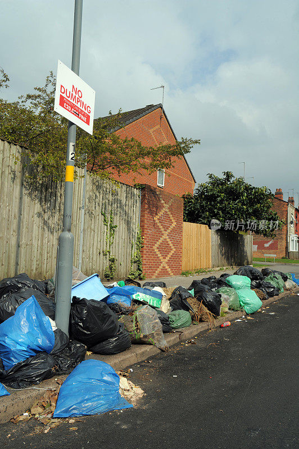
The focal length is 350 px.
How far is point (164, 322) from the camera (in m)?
5.58
